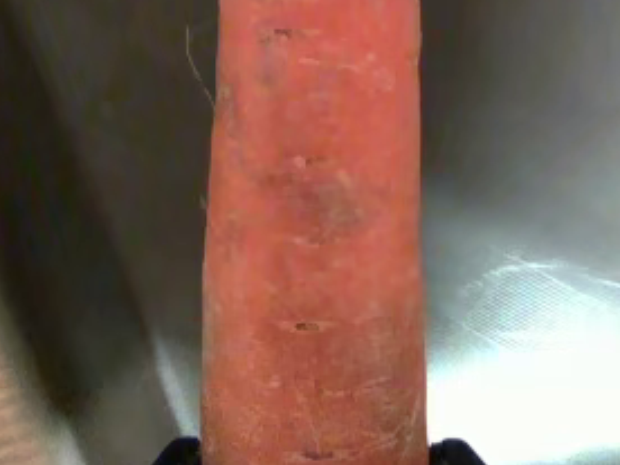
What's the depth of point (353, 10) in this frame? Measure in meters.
About 0.073 m
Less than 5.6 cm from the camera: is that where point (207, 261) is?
No
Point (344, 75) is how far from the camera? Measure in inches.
About 2.9 in
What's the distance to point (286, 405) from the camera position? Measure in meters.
About 0.075 m
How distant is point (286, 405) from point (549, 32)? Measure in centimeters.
About 5.7 cm
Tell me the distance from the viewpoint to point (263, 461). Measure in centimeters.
About 7.6 cm
